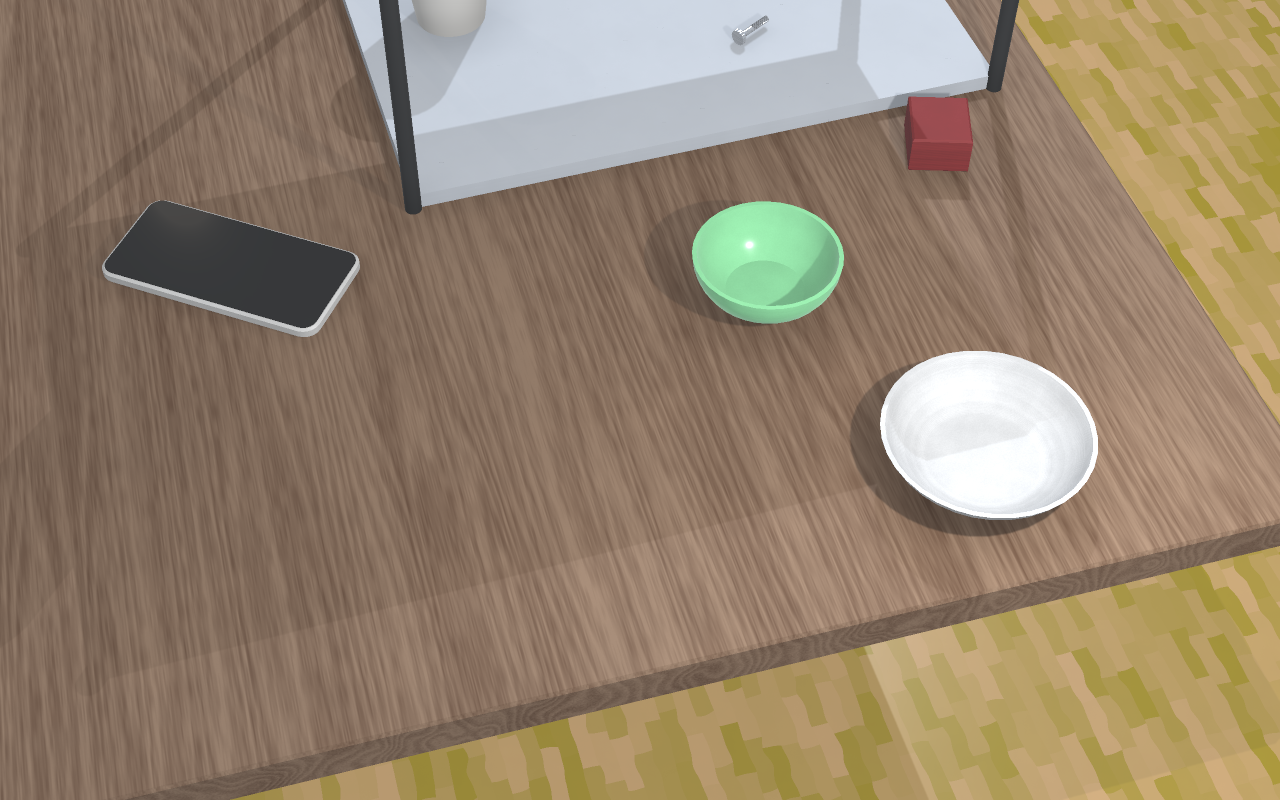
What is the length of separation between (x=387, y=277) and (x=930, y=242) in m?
0.37

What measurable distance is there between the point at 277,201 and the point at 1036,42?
1348 millimetres

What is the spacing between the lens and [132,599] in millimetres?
1051

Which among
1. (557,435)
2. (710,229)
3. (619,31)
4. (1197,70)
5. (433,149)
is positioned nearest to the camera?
(557,435)

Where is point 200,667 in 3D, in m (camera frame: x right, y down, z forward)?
(-0.245, 0.149, 1.022)

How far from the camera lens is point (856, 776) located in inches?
65.22

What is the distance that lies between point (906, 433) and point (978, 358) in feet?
0.23

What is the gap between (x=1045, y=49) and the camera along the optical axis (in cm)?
232.6

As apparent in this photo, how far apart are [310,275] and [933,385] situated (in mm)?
412

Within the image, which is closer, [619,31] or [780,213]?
[780,213]

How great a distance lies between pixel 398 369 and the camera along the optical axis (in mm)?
1166

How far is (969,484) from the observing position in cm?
110.4

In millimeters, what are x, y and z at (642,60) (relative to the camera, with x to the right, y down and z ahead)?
(2, -250, 1347)

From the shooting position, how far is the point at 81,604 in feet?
3.44

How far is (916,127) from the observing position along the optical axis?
4.184ft

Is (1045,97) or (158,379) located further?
(1045,97)

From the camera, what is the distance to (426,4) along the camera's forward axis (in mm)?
1340
